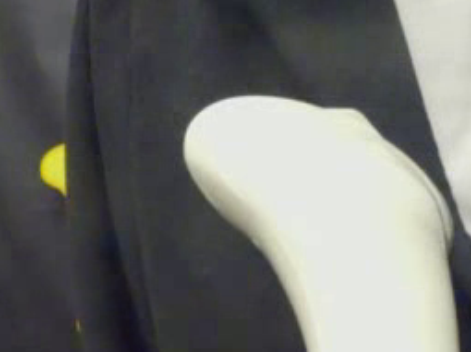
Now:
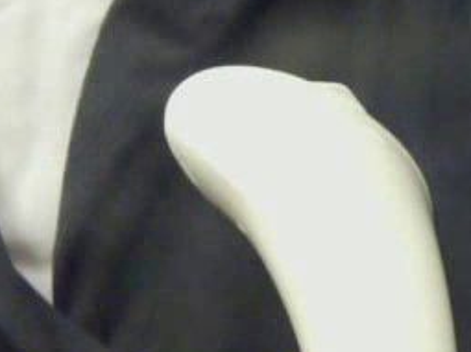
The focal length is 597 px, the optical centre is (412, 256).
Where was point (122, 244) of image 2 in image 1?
out of view
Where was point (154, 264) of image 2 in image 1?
out of view
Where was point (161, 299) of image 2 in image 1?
out of view
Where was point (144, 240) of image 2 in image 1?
out of view
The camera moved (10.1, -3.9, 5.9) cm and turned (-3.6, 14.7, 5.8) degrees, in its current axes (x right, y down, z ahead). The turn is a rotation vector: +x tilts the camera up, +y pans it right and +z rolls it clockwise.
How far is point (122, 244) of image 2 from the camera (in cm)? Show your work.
In image 1: out of view, so can't triangulate
Depth by eye ≈ 19.9 cm
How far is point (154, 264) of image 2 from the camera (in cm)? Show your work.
In image 1: out of view, so can't triangulate
Depth by eye ≈ 20.5 cm
